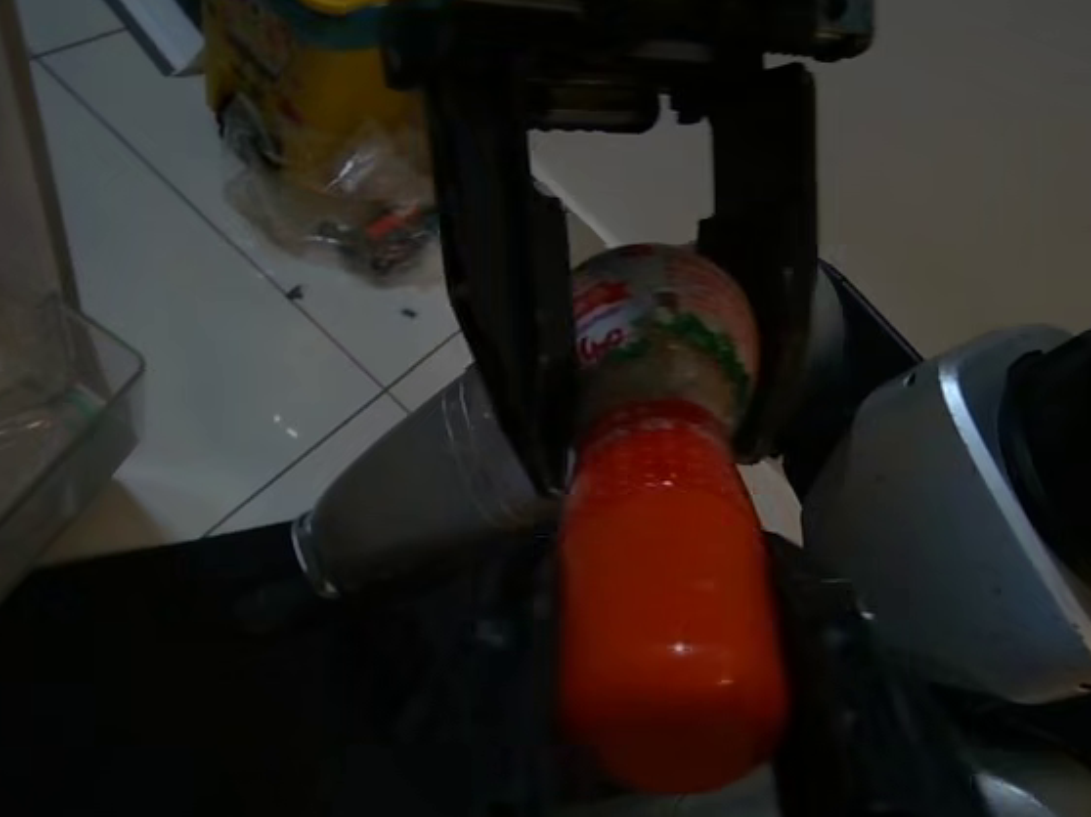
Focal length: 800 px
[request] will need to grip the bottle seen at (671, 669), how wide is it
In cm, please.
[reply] 2.5 cm
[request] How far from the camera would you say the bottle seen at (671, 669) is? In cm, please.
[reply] 7.9 cm
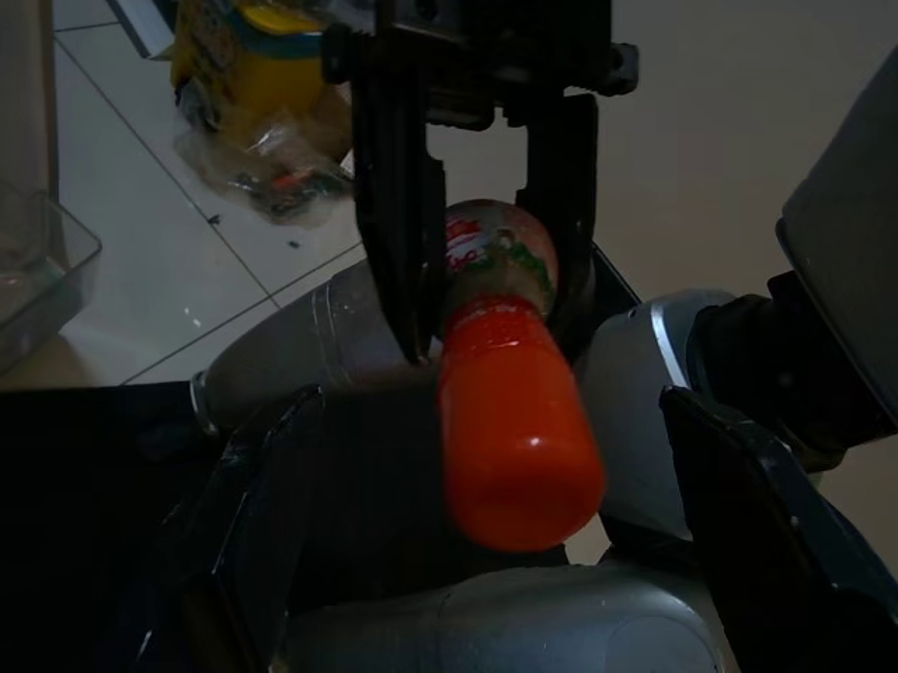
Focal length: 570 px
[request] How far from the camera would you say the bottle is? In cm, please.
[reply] 8.7 cm
